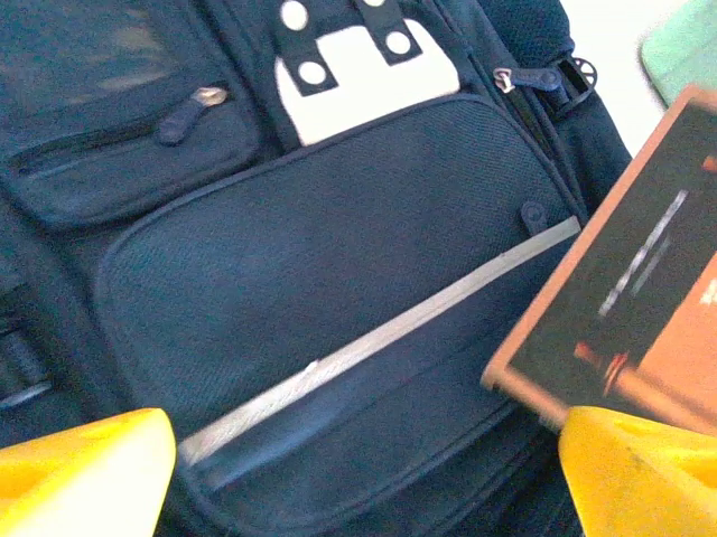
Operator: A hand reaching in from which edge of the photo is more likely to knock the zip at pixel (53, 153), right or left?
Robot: left
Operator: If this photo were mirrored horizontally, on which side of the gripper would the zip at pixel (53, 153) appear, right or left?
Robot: right
